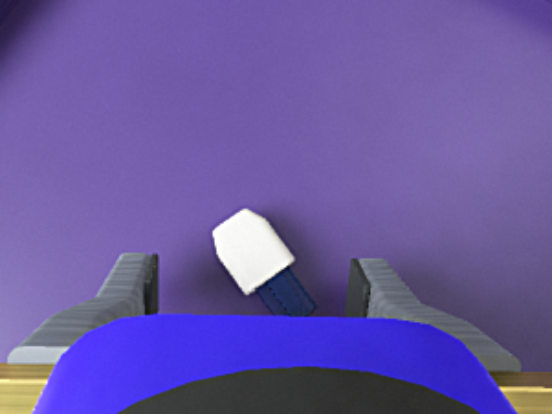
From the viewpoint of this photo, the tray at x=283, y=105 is 7.5 inches away.
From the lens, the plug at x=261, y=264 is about 6.4 inches away.
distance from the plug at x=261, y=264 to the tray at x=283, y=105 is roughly 2.3 inches
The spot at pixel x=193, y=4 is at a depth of 7.7 inches.
